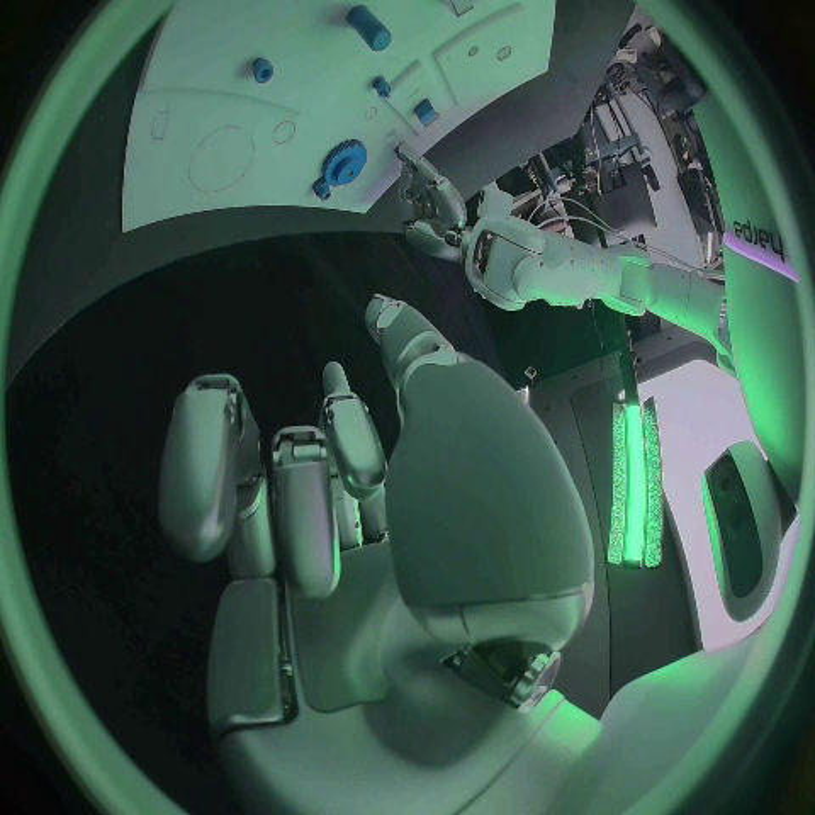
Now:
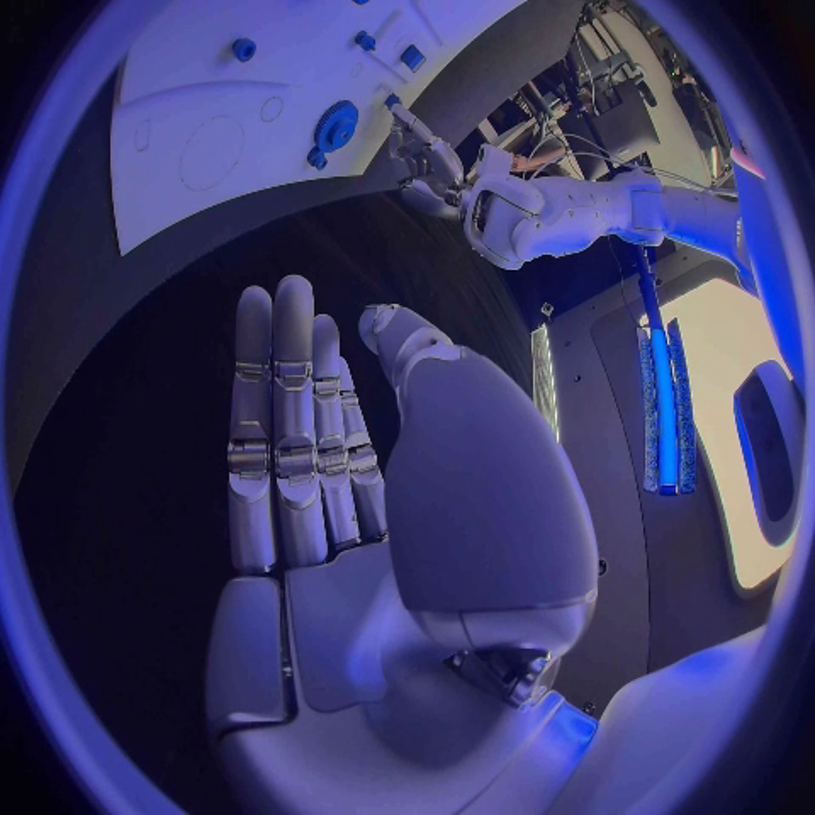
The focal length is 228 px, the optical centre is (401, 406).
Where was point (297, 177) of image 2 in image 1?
[301, 202]
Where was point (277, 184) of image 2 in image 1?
[282, 204]
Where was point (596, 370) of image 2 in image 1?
[573, 438]
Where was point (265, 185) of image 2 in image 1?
[270, 202]
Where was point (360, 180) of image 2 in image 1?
[363, 218]
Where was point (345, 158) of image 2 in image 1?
[349, 195]
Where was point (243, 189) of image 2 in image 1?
[249, 200]
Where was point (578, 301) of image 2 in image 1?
[561, 369]
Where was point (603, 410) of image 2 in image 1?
[576, 477]
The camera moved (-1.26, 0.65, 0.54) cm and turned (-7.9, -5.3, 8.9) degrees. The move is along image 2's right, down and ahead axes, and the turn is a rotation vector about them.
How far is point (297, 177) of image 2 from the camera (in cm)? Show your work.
Match in image 1: (301, 202)
Lens distortion: too large to triangulate
Depth by eye: about 22.8 cm
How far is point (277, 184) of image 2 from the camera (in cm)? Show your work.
Match in image 1: (282, 204)
Lens distortion: too large to triangulate
Depth by eye: about 20.7 cm
